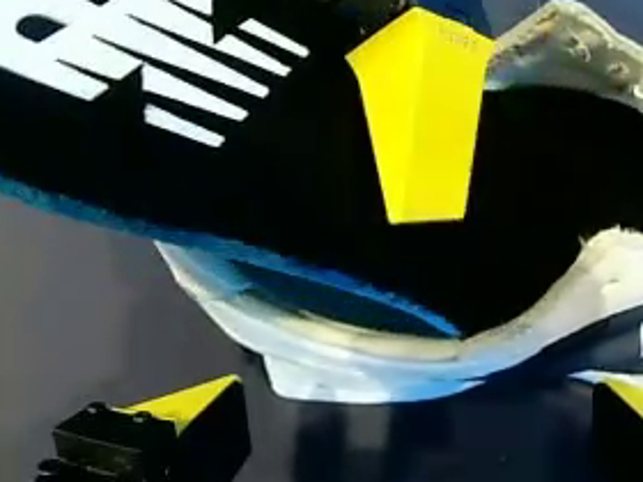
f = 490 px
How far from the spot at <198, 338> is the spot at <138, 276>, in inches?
2.1 in
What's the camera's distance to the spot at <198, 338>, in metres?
0.225 m
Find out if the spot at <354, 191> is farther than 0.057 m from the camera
yes
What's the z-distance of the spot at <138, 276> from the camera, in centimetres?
24.8 cm
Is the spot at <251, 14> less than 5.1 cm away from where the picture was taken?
no
